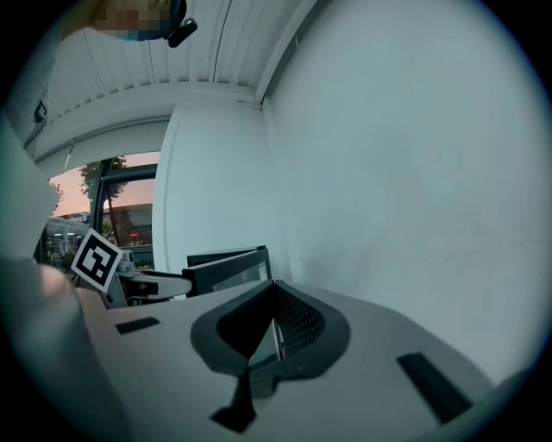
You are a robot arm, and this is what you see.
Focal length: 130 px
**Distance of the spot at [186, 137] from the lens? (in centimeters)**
Approx. 94.7 centimeters.

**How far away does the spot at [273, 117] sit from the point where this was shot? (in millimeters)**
Approx. 1194 millimeters.

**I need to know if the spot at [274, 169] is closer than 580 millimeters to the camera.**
No.

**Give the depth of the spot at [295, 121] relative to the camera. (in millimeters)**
Approx. 874 millimeters.

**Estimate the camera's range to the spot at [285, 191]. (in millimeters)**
Approx. 1021 millimeters.

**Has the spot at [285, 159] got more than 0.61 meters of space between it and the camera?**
Yes.

